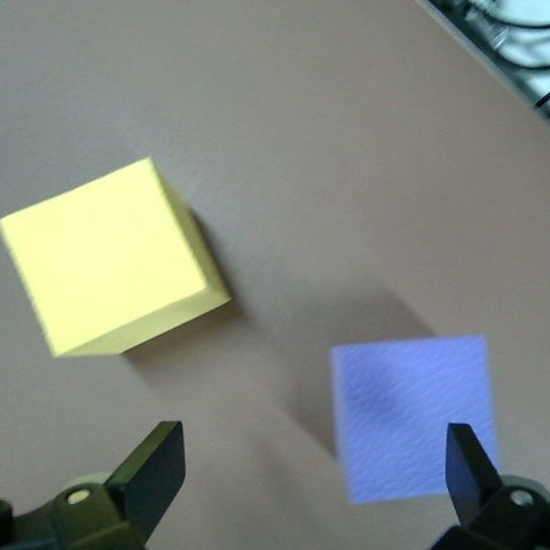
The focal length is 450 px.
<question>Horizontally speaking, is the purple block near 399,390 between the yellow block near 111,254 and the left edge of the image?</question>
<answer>No</answer>
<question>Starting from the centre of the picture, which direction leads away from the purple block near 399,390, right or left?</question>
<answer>Left</answer>
